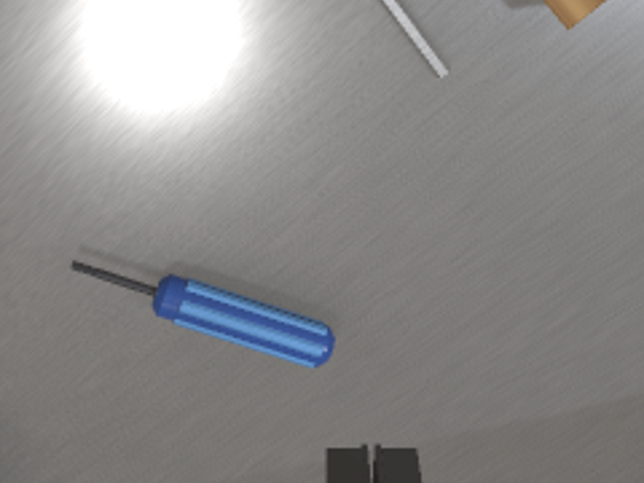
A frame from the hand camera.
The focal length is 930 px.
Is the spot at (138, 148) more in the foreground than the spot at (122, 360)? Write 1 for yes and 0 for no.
1
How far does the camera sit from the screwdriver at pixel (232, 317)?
I'd estimate 35.8 centimetres.
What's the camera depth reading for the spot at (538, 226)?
Roughly 35.8 centimetres.
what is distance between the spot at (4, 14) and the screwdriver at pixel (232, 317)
The distance is about 13.9 centimetres.
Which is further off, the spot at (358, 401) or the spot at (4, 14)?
I'd go with the spot at (358, 401).
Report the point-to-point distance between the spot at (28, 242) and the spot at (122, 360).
approx 6.6 centimetres
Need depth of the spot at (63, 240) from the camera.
35.8 centimetres, roughly.
